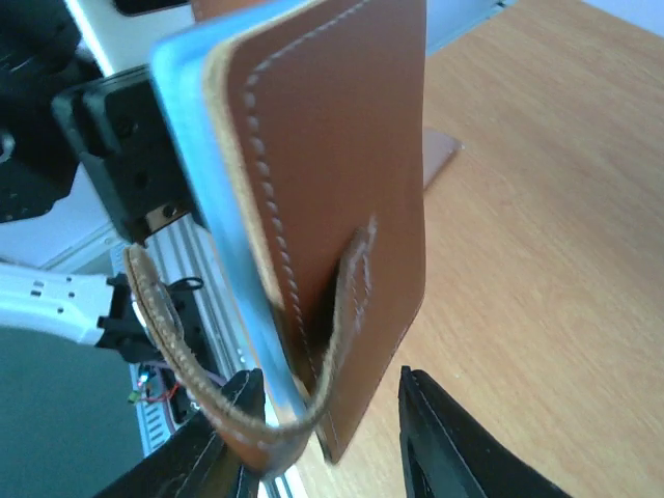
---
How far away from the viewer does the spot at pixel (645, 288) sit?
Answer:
~41.3 cm.
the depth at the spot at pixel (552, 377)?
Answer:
~40.2 cm.
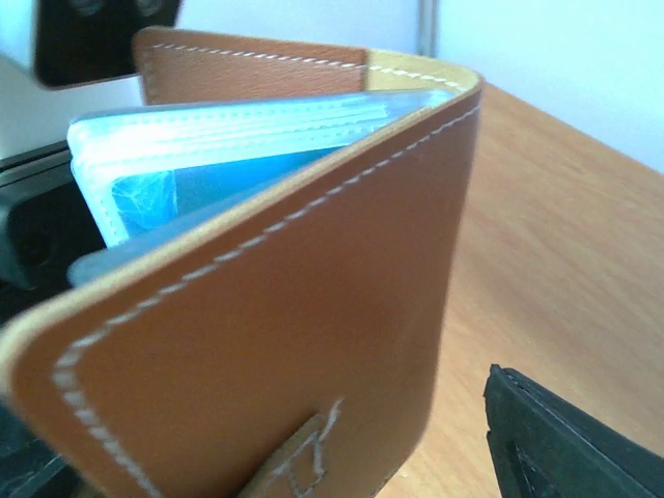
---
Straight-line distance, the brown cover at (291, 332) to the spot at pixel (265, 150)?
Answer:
~3.7 cm.
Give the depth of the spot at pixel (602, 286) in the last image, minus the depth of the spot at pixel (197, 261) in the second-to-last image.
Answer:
-16.8 cm.
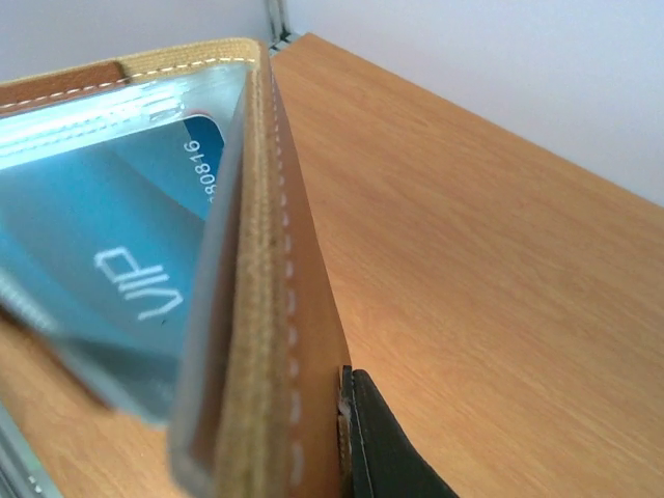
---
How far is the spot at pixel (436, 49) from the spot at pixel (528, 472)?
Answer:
~54.8 cm.
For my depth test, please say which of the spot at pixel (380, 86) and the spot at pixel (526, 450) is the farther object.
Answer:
The spot at pixel (380, 86).
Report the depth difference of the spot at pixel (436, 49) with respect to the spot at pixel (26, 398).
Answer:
~16.0 cm.
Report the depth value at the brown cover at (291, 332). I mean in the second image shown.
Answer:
~6.8 cm.
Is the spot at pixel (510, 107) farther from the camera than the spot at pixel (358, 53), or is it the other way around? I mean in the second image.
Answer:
The spot at pixel (510, 107).
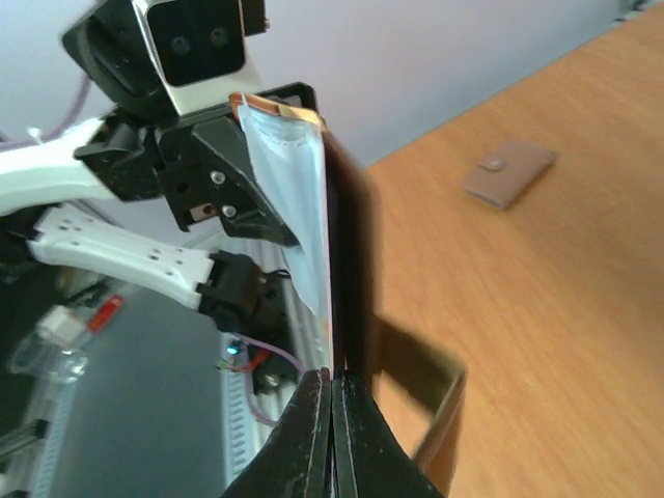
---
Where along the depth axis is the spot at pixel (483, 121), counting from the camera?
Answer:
~66.7 cm.
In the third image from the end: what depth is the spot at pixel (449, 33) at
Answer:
~71.3 cm.
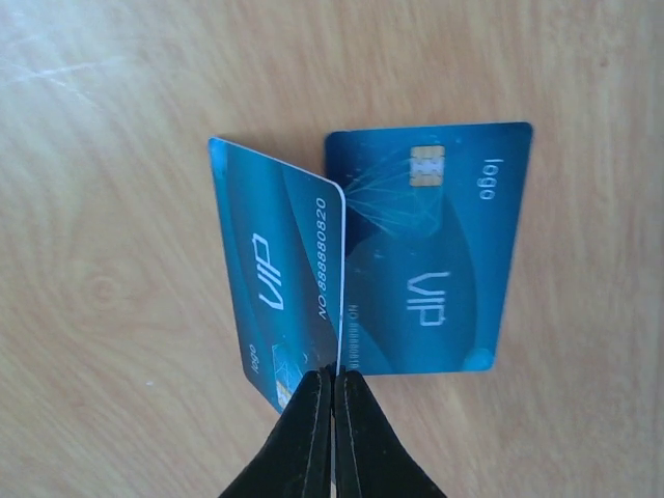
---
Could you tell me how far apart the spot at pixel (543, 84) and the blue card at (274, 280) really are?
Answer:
~8.2 cm.
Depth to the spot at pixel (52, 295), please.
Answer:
~13.0 cm.
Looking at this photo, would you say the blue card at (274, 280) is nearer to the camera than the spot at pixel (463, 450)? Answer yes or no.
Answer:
Yes.
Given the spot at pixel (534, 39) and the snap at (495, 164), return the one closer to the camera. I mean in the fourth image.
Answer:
The snap at (495, 164).
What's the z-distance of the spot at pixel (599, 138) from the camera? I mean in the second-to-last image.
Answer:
~54.1 cm.
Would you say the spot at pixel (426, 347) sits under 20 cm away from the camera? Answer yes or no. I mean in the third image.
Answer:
No.
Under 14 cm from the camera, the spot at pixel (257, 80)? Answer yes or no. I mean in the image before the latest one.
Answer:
No.
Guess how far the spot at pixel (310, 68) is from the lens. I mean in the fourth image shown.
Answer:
~66.9 cm.
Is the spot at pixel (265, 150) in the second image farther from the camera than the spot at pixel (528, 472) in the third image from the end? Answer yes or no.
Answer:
No.
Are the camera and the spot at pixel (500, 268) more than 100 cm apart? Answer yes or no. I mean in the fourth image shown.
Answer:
No.
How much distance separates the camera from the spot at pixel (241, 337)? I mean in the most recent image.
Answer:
~13.4 cm.
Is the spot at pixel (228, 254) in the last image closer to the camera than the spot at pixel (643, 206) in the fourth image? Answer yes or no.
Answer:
Yes.
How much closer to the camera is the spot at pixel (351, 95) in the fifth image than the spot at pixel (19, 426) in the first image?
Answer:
48.0 cm.
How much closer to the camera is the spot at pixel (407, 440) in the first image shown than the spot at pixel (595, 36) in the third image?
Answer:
35.9 cm.
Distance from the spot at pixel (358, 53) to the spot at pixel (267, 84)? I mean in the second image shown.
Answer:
~2.4 cm.
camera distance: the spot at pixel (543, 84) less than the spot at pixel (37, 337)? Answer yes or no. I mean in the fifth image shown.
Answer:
Yes.
